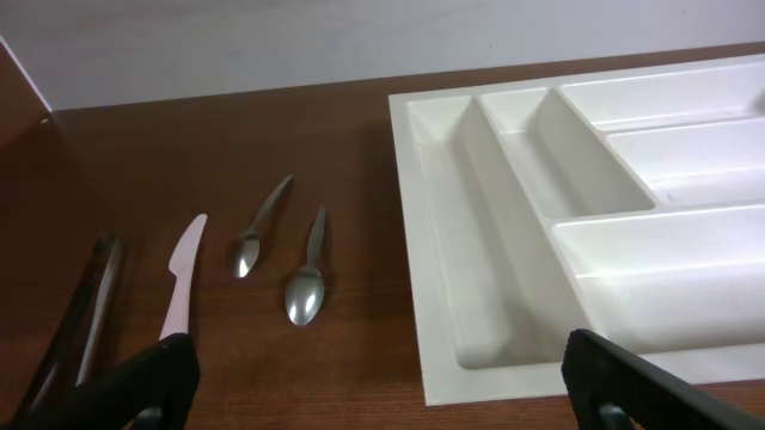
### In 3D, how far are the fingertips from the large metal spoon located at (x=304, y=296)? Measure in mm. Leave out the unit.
189

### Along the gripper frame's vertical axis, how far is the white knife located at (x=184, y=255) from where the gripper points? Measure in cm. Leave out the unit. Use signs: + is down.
10.4

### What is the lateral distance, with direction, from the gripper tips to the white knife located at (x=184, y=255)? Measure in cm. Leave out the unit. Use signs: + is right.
-17.1

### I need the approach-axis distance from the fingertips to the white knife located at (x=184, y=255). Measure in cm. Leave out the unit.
21.2

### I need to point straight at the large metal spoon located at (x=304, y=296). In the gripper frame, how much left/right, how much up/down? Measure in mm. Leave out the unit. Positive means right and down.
-56, 100

